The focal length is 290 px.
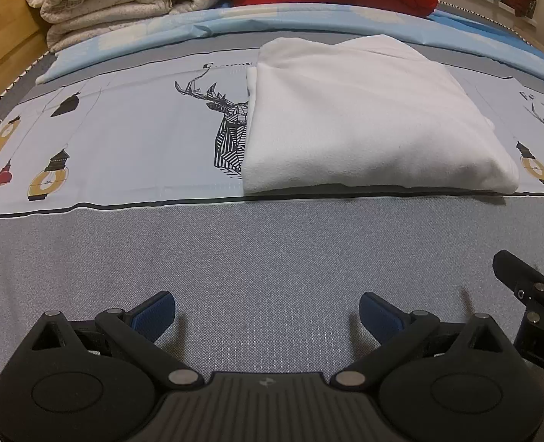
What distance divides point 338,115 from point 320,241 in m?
0.10

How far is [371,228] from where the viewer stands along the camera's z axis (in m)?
0.21

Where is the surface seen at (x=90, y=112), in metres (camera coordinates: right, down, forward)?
(-0.256, -0.154, 0.323)

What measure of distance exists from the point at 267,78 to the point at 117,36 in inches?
19.28

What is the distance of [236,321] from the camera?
17.2cm

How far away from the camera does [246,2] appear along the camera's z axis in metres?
0.55

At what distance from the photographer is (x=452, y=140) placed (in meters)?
0.19

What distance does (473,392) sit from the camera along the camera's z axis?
0.04 meters

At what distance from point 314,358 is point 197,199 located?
15.0cm

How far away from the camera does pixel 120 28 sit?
0.54 metres

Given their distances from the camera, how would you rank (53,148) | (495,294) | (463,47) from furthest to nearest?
1. (463,47)
2. (53,148)
3. (495,294)

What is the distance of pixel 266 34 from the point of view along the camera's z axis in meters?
0.45

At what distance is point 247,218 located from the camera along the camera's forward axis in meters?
0.22

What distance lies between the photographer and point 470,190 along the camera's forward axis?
22.8 centimetres

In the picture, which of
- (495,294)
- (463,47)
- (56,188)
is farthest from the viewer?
(463,47)

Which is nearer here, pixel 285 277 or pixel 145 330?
pixel 145 330

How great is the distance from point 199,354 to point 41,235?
19.8 centimetres

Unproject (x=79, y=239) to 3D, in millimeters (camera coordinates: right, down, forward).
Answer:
(-167, 15, 207)

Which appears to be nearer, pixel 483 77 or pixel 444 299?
pixel 444 299

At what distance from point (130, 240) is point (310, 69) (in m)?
0.25

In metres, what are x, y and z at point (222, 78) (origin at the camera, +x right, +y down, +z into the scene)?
(-0.066, -0.191, 0.344)

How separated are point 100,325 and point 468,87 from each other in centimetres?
54.3
